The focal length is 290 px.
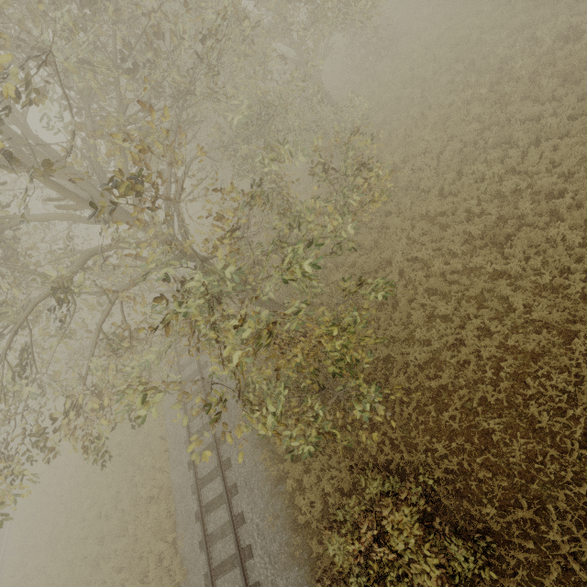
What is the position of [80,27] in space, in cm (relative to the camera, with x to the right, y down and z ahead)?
(-466, -580, 641)

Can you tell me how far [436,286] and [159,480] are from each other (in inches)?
626

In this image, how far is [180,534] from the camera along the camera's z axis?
12.7 meters

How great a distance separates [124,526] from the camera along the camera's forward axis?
49.8 ft

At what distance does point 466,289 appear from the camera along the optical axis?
1071 cm

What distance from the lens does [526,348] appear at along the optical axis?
29.6 ft

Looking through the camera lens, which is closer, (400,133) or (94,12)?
(94,12)

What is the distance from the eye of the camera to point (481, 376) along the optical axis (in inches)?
369

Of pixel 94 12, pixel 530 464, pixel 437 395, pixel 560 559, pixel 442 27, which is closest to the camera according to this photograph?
pixel 94 12

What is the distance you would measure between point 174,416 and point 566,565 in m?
15.8

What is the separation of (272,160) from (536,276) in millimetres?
9244

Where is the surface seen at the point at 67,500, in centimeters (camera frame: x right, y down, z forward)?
(-1479, 1353, 1920)

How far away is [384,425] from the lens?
10016 mm

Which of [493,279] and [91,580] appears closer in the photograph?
[493,279]

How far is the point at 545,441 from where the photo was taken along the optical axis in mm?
7980

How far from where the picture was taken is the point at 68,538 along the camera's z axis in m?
17.4

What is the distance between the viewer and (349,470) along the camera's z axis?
1045 cm

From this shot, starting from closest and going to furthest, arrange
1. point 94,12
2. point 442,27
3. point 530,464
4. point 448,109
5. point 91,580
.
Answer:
point 94,12, point 530,464, point 448,109, point 91,580, point 442,27

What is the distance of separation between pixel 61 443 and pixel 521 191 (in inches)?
1263

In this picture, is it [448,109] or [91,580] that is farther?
[91,580]

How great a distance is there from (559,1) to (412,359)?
56.5 ft

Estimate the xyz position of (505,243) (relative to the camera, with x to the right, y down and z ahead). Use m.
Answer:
(7.66, -1.80, 10.59)

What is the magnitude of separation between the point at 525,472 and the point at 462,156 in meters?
11.8
